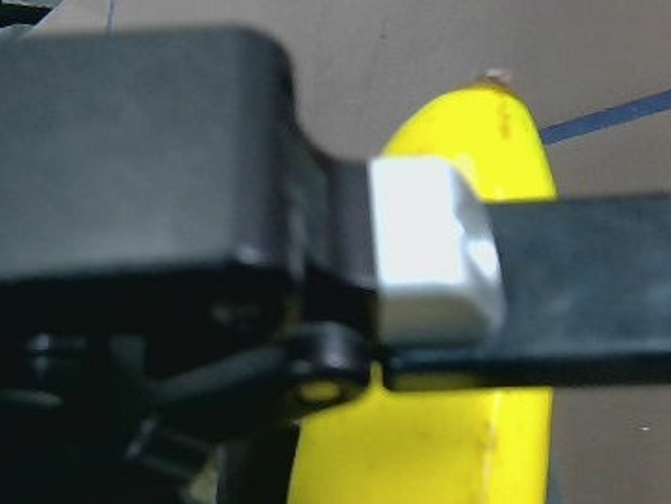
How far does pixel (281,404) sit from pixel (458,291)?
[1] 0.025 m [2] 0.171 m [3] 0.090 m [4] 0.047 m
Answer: 1
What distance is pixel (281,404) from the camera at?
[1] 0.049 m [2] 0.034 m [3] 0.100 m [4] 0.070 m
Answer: 3
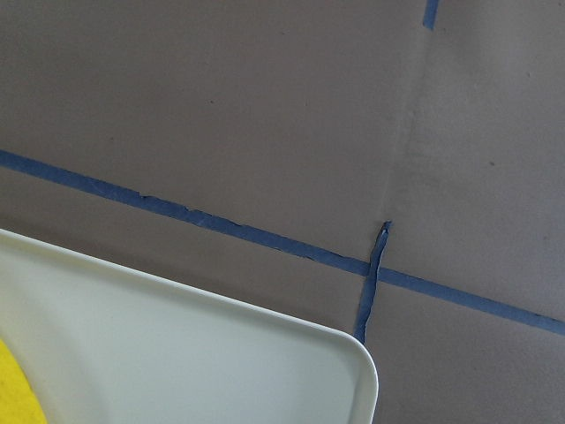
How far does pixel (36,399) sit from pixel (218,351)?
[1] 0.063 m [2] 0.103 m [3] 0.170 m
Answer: 2
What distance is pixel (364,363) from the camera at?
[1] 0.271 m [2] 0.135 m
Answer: 1
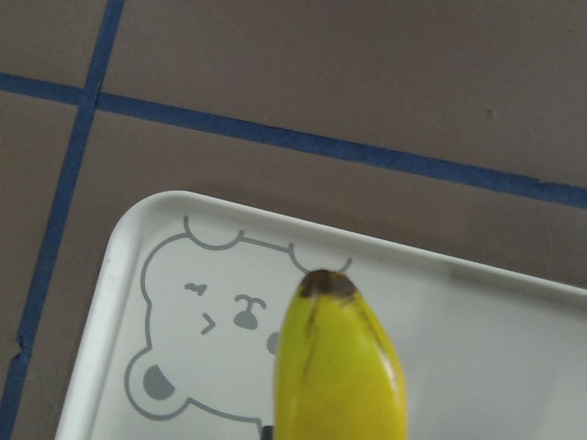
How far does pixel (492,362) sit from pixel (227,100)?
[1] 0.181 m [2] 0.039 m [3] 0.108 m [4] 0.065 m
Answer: 1
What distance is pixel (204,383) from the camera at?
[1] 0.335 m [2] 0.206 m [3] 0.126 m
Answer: 2
